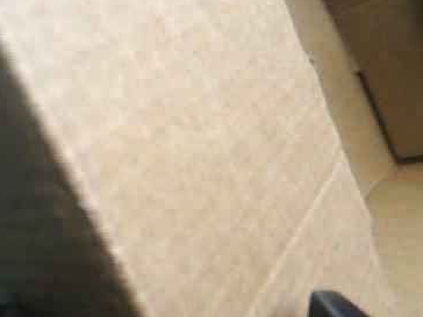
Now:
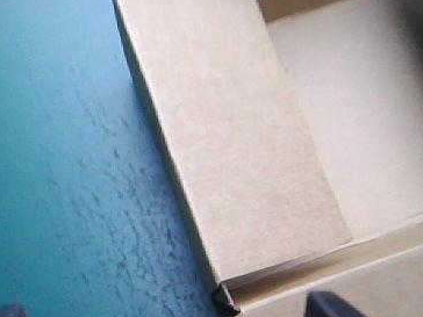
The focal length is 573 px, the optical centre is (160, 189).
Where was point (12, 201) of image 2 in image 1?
out of view
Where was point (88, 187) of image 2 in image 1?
out of view
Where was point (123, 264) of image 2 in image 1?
out of view
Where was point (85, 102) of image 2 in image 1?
out of view
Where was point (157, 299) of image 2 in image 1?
out of view
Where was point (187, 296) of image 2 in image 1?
out of view
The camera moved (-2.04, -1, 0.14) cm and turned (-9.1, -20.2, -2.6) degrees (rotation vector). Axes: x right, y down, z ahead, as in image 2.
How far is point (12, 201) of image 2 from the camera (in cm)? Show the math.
Same point in image 1: out of view, so can't triangulate
Estimated depth ≈ 41.2 cm
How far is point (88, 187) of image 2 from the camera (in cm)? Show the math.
Same point in image 1: out of view, so can't triangulate
Estimated depth ≈ 41.2 cm
